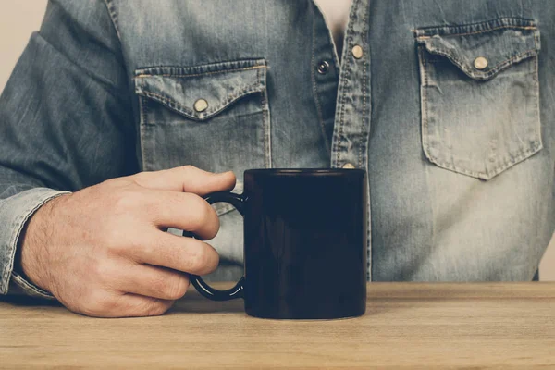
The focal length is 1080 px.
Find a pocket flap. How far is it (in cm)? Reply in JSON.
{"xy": [202, 86], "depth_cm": 102.7}
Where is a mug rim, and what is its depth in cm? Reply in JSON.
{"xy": [305, 171], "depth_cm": 69.1}
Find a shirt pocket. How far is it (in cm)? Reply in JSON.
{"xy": [480, 95], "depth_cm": 101.6}
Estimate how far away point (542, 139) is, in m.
1.032
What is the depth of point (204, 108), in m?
1.023
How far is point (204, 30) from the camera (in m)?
1.019
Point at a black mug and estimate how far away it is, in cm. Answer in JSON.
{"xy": [301, 243], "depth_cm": 69.4}
